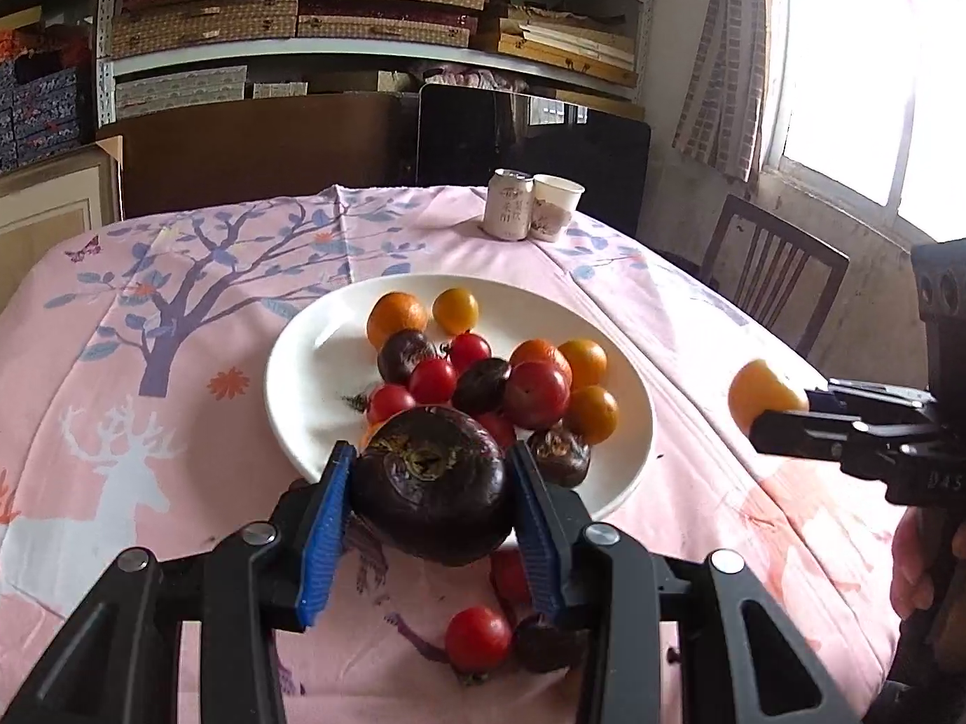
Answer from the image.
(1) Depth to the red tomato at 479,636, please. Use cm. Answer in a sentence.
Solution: The depth of the red tomato at 479,636 is 14.8 cm.
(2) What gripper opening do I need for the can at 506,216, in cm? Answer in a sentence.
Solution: The width across the can at 506,216 works out to 6.2 cm.
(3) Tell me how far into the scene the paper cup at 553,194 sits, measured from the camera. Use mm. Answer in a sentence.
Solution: The camera sees the paper cup at 553,194 at a depth of 548 mm.
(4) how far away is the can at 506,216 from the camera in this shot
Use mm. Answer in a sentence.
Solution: The can at 506,216 has a depth from the camera of 558 mm.
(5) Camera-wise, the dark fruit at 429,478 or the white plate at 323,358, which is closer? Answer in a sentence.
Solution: Of the dark fruit at 429,478 and the white plate at 323,358, the one in front from the camera's view is the dark fruit.
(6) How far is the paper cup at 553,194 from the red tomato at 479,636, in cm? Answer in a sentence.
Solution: A straight line from the paper cup at 553,194 to the red tomato at 479,636 would be 53.9 cm long.
